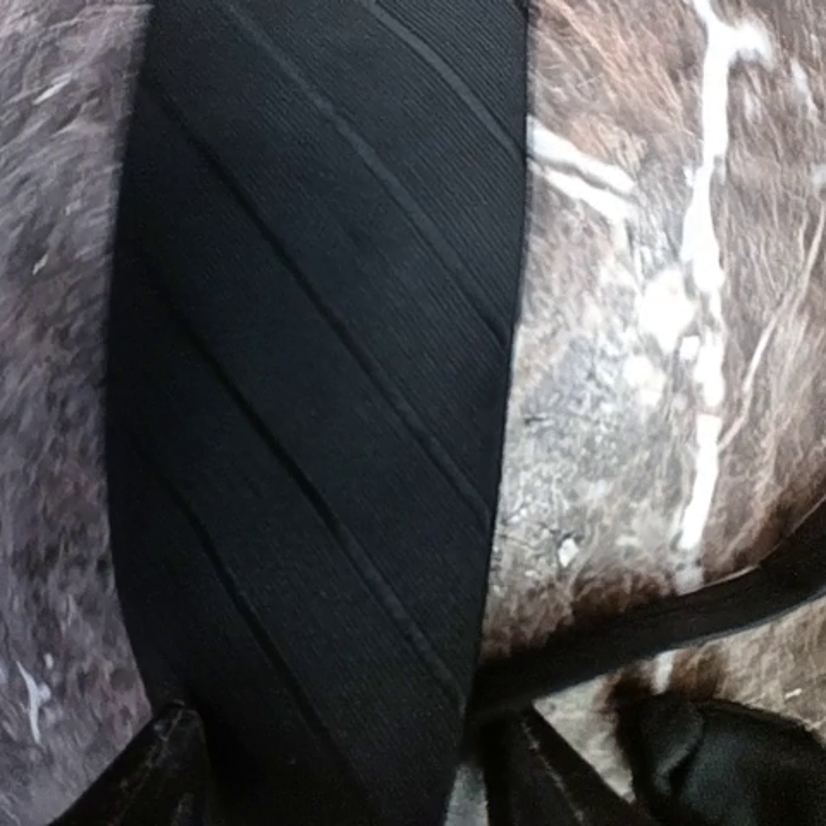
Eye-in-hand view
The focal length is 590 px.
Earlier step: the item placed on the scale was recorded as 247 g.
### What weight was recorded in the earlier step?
The recorded weight was 247 g.

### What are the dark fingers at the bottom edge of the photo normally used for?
Grasping and holding things

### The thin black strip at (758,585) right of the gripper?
Yes.

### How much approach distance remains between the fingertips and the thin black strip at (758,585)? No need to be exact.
5 mm.

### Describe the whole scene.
A wide black piece with diagonal lines runs down the middle of the view, over a mottled brown and grey surface with white streaks. A narrower black band curves off to the right, and a dark rounded shape sits in the lower right corner. Dark gripper fingers show along the bottom edge.

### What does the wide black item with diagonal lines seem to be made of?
It seems to be made of finely ribbed fabric.

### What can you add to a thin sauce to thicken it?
A cornstarch and water mix

